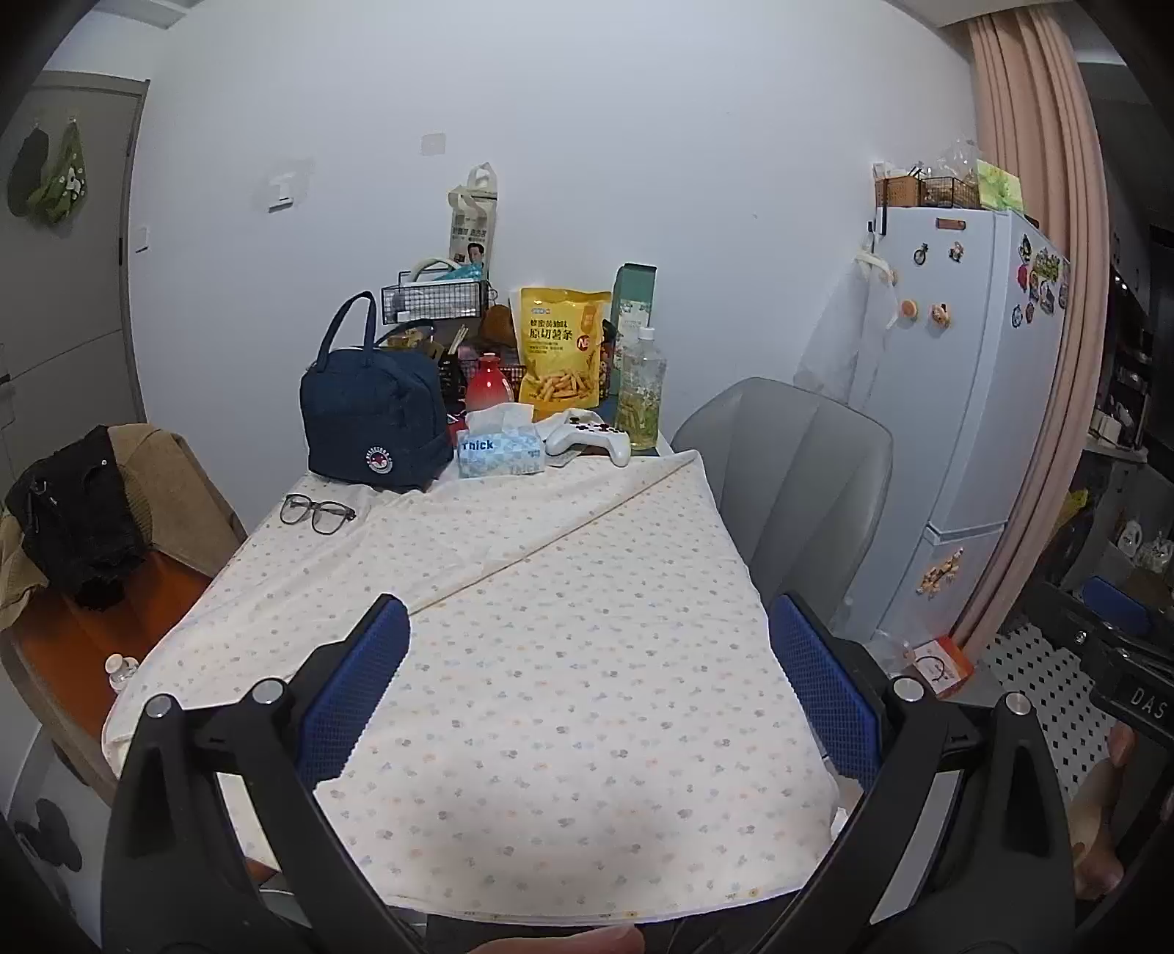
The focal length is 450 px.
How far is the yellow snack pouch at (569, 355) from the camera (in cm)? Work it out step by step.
Actual span ≈ 18.3 cm
Edges: (519, 352), (599, 357)
Span in the image = √((599 − 519)² + (357 − 352)²) = 80 px
Distance = focal length × actual span ÷ span in the image = 450 × 18.3 ÷ 80 = 102.9 cm
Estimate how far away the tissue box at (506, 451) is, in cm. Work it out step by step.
Actual span ≈ 13.7 cm
Edges: (457, 456), (543, 448)
Span in the image = √((543 − 457)² + (456 − 448)²) = 86 px
Distance = focal length × actual span ÷ span in the image = 450 × 13.7 ÷ 86 = 71.7 cm
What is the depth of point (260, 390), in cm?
114.7
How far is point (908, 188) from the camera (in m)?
0.862
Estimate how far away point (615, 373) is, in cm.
117.3
